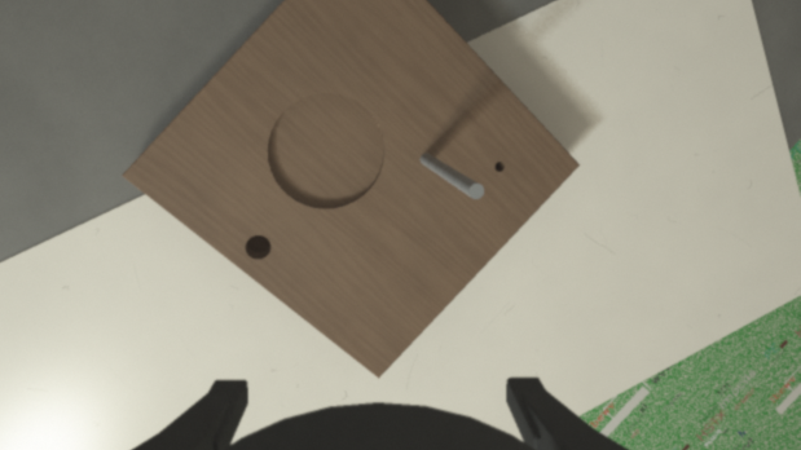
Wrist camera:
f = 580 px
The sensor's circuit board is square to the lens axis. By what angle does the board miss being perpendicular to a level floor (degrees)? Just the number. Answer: 70
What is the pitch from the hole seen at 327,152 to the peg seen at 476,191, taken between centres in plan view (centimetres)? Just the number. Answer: 4.5
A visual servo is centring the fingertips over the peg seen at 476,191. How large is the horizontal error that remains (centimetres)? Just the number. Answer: 5.8
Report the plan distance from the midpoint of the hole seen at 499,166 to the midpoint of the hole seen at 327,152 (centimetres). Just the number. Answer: 8.0
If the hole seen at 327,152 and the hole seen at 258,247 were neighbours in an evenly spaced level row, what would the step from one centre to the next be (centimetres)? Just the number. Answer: 5.2
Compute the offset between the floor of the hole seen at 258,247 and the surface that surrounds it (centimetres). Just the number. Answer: 1.0
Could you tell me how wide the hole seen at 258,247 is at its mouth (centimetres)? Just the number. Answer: 1.1
